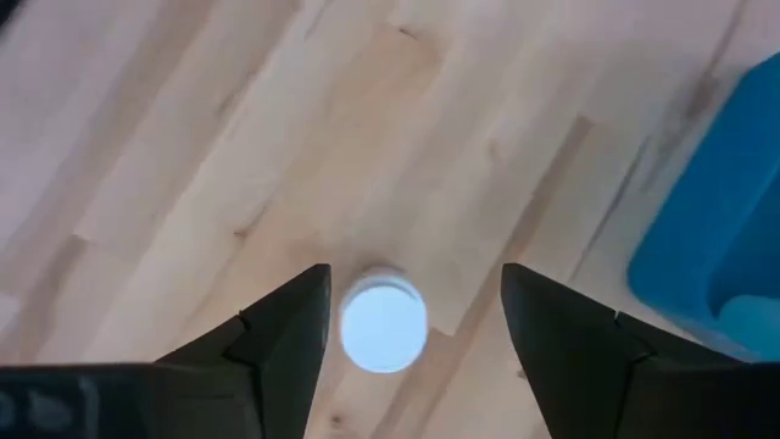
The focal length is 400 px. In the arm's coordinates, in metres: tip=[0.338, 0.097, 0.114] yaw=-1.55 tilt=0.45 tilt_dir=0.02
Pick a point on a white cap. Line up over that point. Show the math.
White cap: pixel (383, 328)
Where the gripper would land: (406, 268)
Error right in the picture ≈ -0.012 m
Error up in the picture ≈ -0.021 m
Picture right, in the arm's axes = (cos(yaw), sin(yaw)) = (cos(-1.55), sin(-1.55)) = (0.021, -1.000)
Picture up, in the arm's axes = (-sin(yaw), cos(yaw)) = (1.000, 0.021)
Move = error right × picture right + error up × picture up = -0.012 × (0.021, -1.000) + (-0.021) × (1.000, 0.021) = (-0.021, 0.012) m
Goal = tip + move = (0.338, 0.097) + (-0.021, 0.012) = (0.317, 0.109) m
Distance to move = √((-0.021)² + 0.012²) = 0.024 m
Lined up already (within 0.02 m)? 0.024 ≥ 0.02, so no
